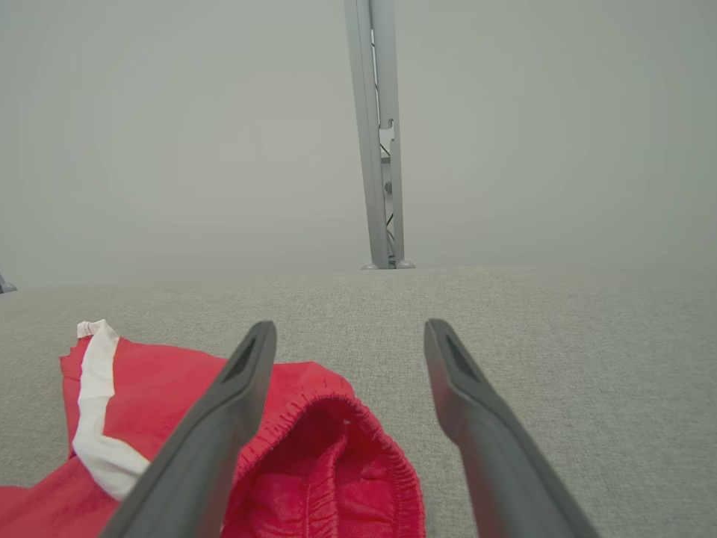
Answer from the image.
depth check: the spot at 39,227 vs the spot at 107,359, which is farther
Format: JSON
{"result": "spot at 39,227"}
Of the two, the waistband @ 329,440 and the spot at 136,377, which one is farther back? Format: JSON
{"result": "spot at 136,377"}
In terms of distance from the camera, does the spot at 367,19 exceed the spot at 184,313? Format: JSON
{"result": true}
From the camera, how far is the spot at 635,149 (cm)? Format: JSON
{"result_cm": 60.1}
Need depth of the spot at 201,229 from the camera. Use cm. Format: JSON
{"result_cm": 76.5}
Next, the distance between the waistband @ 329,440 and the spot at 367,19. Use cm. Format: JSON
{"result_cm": 62.1}
